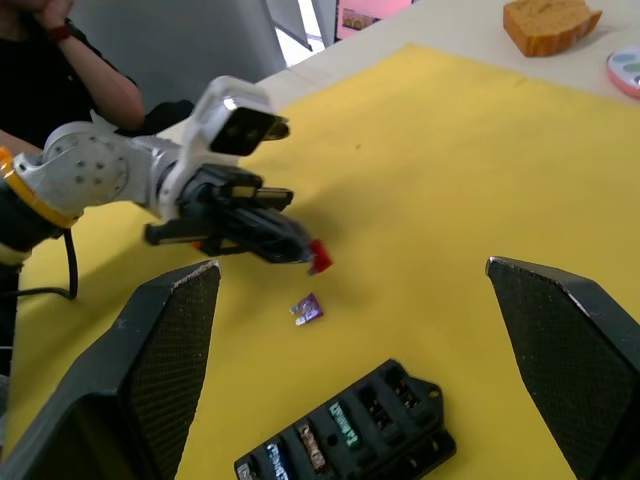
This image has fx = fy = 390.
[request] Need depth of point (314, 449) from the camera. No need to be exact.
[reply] Depth: 17 cm.
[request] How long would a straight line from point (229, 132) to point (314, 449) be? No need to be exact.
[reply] Close to 20 cm.
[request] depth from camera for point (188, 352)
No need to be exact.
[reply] 8 cm, roughly.
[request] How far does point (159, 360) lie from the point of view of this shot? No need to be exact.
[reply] Point (159, 360) sits about 7 cm away.
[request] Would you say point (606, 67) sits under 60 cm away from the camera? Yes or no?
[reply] Yes
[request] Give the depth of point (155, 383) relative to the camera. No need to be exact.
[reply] Estimated at 6 cm.
